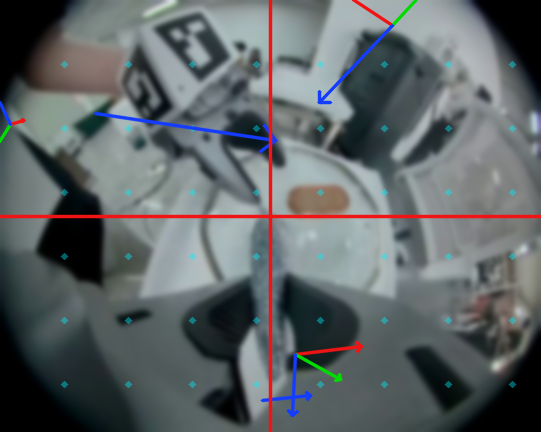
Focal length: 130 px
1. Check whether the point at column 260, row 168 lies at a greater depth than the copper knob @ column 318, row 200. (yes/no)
Yes.
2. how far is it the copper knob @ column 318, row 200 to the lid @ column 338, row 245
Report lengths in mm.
110 millimetres.
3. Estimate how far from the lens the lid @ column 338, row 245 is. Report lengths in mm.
195 millimetres.
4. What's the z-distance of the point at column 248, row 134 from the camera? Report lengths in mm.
160 millimetres.
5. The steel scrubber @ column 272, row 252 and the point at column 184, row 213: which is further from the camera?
The point at column 184, row 213.
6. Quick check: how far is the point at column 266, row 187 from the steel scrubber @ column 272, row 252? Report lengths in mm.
150 millimetres.
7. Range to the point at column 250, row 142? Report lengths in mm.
173 millimetres.
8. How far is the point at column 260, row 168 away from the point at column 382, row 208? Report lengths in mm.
278 millimetres.
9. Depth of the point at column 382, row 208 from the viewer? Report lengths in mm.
229 millimetres.
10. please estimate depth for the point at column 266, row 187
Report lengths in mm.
221 millimetres.
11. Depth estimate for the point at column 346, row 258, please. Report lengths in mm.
186 millimetres.
